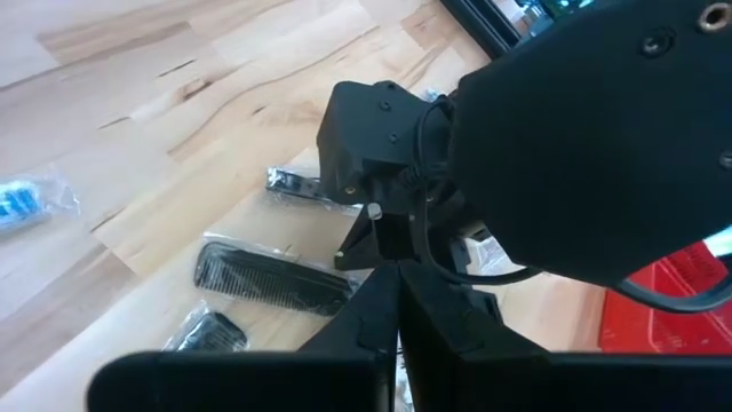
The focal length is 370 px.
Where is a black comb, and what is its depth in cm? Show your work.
Pixel: (253, 276)
Edges: (268, 302), (278, 260)
Size in pixels = √((278 − 268)² + (302 − 260)²) = 43 px
Physical size ≈ 2.8 cm
Distance from the camera = focal length × physical size ÷ size in pixels = 370 × 2.8 ÷ 43 = 24.1 cm
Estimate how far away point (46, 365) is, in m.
0.173
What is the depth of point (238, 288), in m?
0.228
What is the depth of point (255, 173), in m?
0.263
